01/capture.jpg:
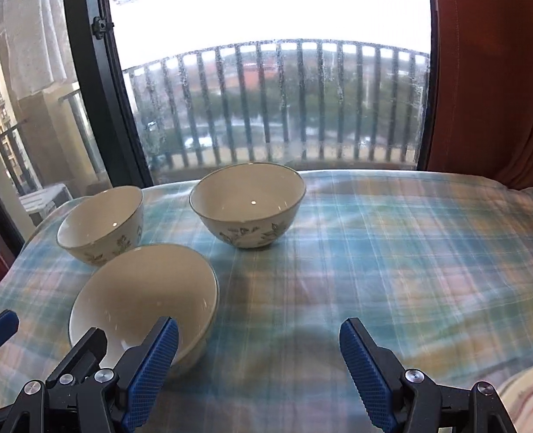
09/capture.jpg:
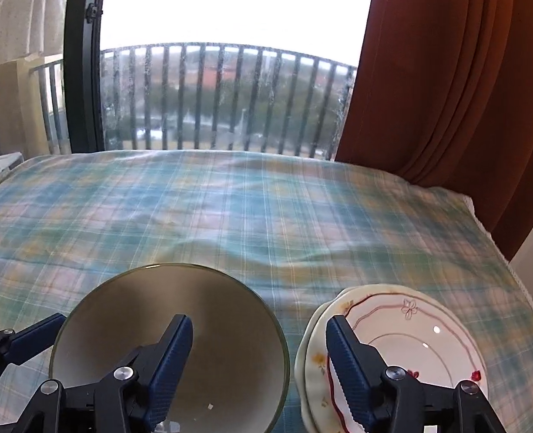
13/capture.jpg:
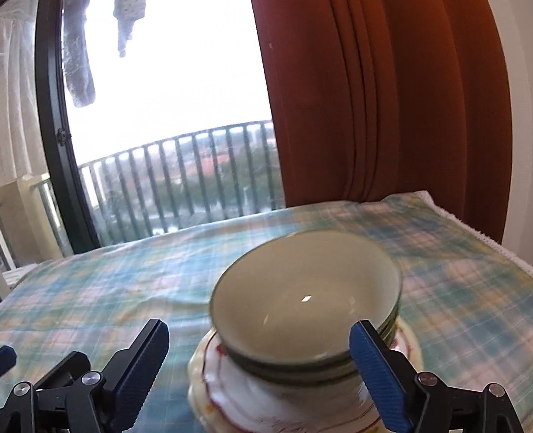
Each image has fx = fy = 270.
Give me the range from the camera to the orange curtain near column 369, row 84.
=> Depth: 51.2 cm.
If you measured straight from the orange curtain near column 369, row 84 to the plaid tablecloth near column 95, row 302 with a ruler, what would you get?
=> That's roughly 70.1 cm.
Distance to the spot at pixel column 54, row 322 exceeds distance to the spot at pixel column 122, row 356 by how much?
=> It's 25.8 cm farther away.
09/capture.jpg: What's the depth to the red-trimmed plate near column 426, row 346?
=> Depth: 20.9 cm.
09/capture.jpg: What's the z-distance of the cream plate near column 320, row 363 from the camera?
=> Roughly 17.3 cm.
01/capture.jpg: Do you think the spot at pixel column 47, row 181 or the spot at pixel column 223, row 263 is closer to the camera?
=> The spot at pixel column 223, row 263, I think.
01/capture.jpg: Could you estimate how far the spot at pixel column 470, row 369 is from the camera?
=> That's 15.9 cm.
